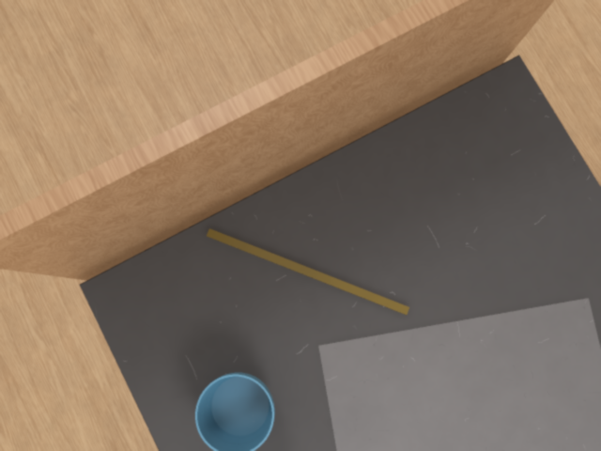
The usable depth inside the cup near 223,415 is 64mm.
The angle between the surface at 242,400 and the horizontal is 0 deg.
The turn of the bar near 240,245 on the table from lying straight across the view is 21 deg.
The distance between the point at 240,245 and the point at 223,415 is 215mm.
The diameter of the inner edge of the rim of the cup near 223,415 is 86mm.
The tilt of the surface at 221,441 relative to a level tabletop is 84 deg.
